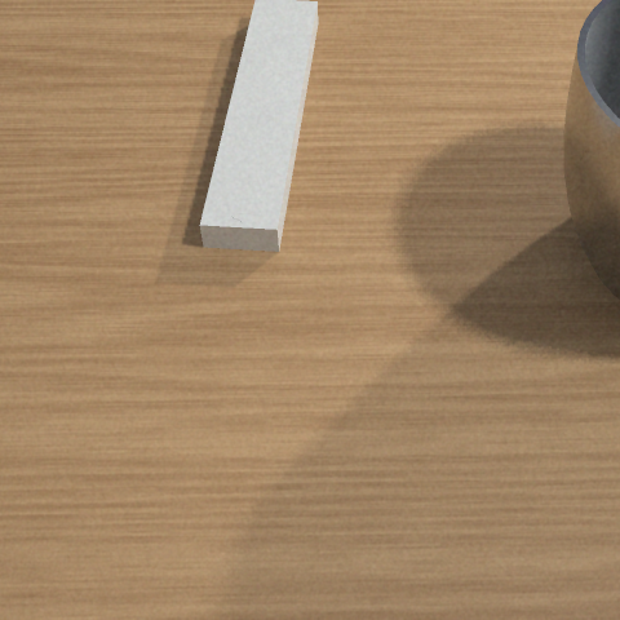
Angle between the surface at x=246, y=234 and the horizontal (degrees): 88
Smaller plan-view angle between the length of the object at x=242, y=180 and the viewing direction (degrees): 9
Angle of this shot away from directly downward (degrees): 40
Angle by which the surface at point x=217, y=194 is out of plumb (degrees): 90
